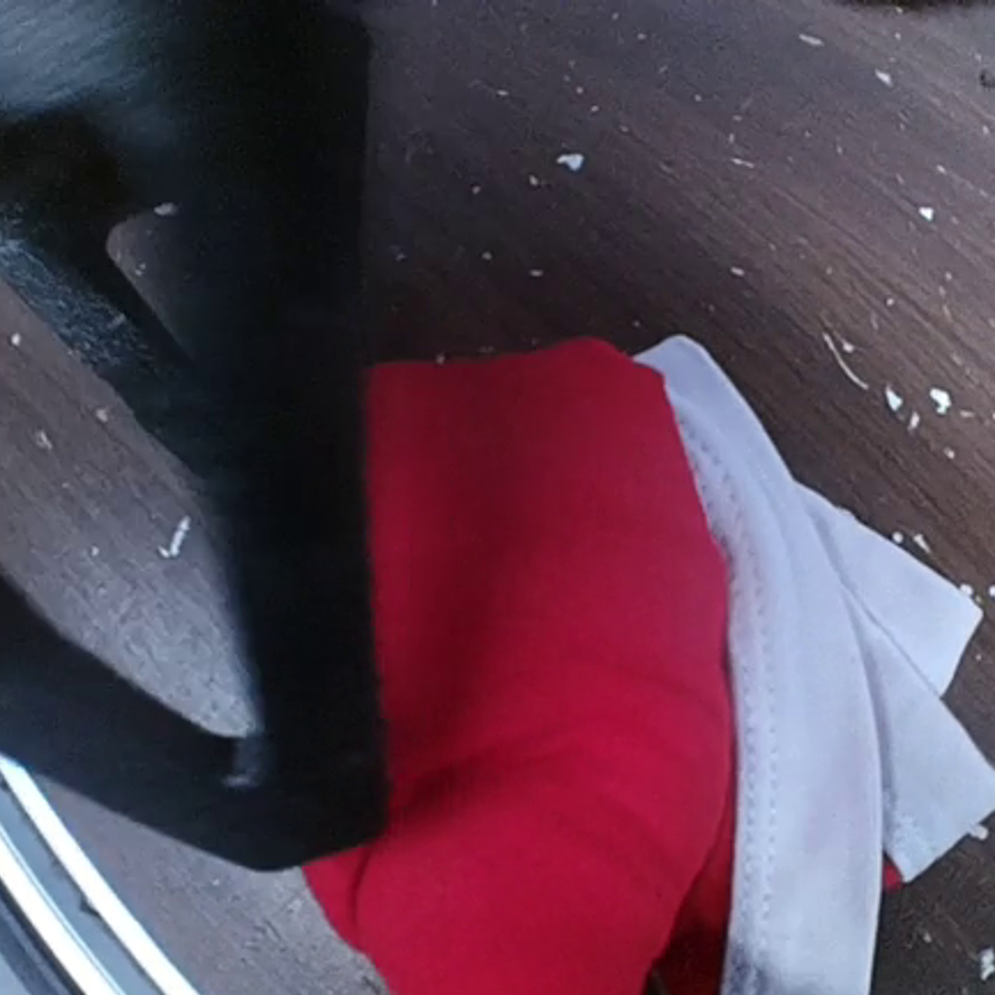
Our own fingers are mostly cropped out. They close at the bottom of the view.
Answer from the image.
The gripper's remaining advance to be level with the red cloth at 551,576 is 0.3 inches.
